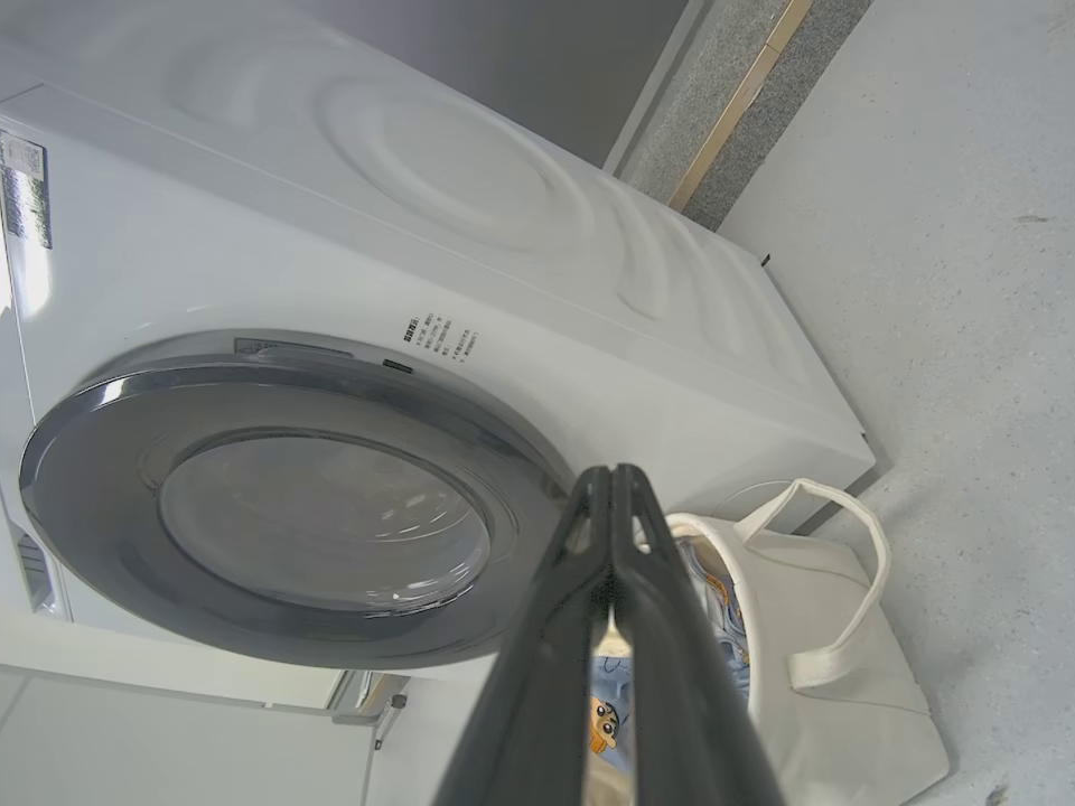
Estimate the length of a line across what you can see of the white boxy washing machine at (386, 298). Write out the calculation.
True span ≈ 69.1 cm
Edge pixels: (386, 57), (386, 668)
Span in pixels = 668 − 57 = 611 px
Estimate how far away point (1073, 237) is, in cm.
48.7
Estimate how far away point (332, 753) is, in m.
1.99
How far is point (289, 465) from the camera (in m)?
0.49
